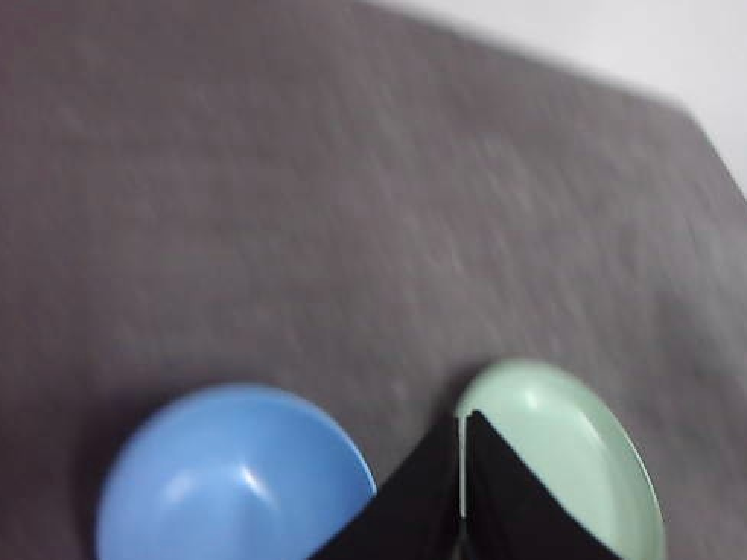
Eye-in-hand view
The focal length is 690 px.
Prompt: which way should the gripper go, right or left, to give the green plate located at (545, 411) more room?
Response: Left

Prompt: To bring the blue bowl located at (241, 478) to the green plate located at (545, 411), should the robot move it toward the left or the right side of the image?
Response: Right

